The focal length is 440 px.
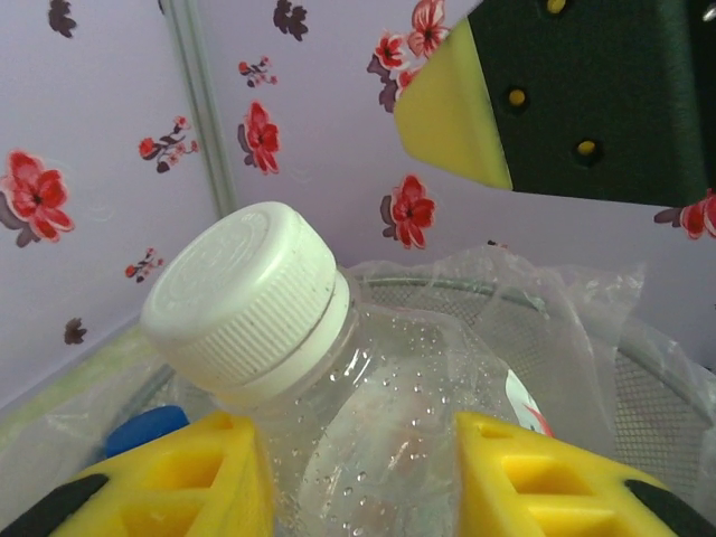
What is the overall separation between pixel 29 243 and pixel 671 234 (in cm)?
77.8

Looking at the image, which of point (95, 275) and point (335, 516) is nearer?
point (335, 516)

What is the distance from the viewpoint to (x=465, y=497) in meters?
0.072

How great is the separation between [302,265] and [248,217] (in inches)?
0.65

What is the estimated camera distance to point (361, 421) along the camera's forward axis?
86 millimetres

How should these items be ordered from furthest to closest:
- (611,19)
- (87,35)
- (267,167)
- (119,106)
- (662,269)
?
1. (267,167)
2. (119,106)
3. (87,35)
4. (662,269)
5. (611,19)

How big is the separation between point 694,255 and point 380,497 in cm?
56.2

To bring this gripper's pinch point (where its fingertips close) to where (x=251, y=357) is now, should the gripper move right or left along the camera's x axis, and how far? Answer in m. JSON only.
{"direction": "left", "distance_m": 0.018}

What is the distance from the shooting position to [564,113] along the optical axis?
0.084 metres

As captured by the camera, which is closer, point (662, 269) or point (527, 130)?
point (527, 130)

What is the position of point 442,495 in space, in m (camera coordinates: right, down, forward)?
(0.017, 0.045, 0.087)

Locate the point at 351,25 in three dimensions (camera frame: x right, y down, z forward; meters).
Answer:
(-0.008, -0.309, 0.556)

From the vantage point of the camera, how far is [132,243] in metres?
0.682

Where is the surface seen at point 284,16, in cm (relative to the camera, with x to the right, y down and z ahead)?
(-10.0, -34.2, 59.2)

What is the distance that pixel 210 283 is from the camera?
2.81 inches

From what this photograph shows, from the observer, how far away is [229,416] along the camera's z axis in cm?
8.5

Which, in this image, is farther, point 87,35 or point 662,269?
point 87,35

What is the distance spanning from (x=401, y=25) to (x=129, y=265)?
52.7cm

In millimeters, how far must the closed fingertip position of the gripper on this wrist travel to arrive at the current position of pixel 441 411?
17

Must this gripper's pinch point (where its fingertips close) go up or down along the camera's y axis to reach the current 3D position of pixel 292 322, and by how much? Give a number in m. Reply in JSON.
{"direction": "up", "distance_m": 0.021}

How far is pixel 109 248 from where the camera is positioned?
25.57 inches

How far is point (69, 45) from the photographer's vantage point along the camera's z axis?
54.3 cm

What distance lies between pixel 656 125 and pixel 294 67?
0.621 metres

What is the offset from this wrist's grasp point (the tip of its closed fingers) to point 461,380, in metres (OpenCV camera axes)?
(0.022, -0.004, 0.005)

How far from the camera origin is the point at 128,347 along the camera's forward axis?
2.077 feet

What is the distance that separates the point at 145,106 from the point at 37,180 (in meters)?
0.187

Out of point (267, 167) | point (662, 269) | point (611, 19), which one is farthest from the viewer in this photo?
point (267, 167)
